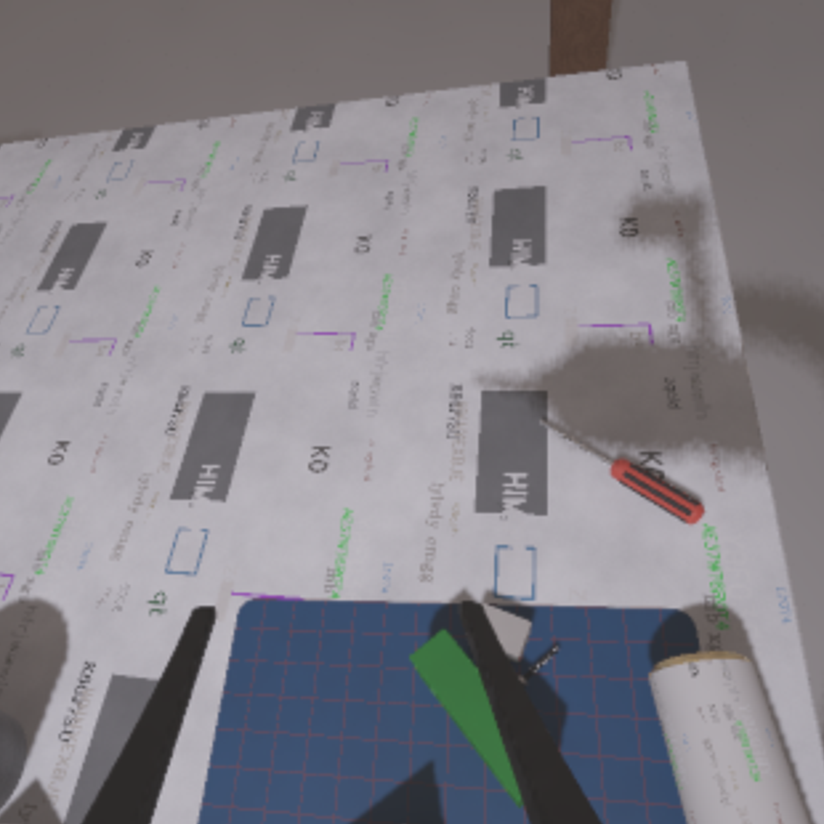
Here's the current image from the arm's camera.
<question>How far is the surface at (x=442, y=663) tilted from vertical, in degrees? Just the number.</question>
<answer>90</answer>
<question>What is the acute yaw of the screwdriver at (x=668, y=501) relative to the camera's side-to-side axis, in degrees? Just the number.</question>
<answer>42</answer>
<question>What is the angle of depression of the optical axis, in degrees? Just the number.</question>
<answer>55</answer>
